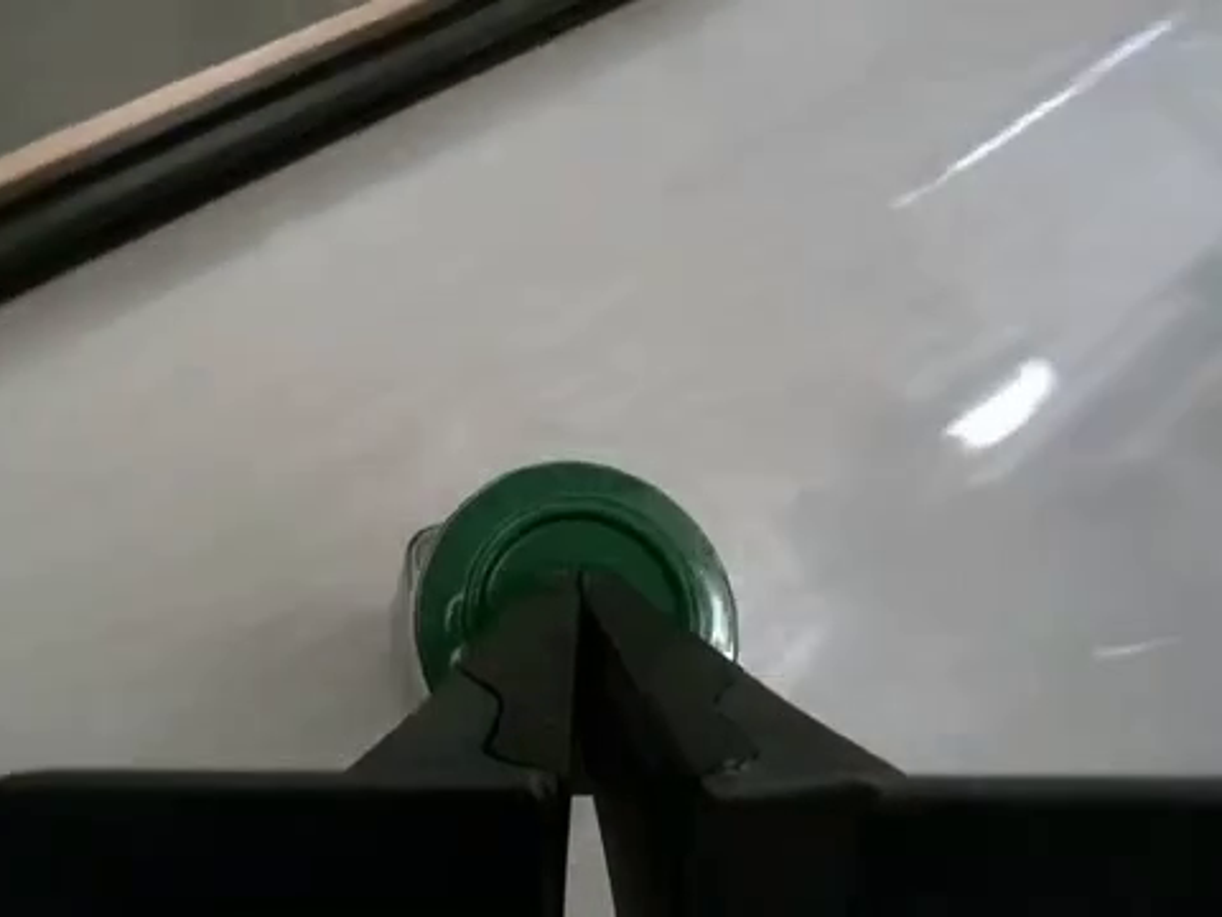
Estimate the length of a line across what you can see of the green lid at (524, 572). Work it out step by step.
Actual size ≈ 4.0 cm
Opposite edges: (422, 584), (713, 552)
Size in pixels = √((713 - 422)² + (584 - 552)²) = 293 px
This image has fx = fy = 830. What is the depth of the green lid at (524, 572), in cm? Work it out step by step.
Distance from the camera = focal length · actual size / size in pixels = 830 · 4.0 / 293 = 11.3 cm
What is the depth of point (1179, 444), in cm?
25.4
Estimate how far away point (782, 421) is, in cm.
23.5
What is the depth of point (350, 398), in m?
0.217
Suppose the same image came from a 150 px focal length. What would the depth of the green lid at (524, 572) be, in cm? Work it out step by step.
Distance from the camera = focal length · actual size / size in pixels = 150 · 4.0 / 293 = 2.0 cm
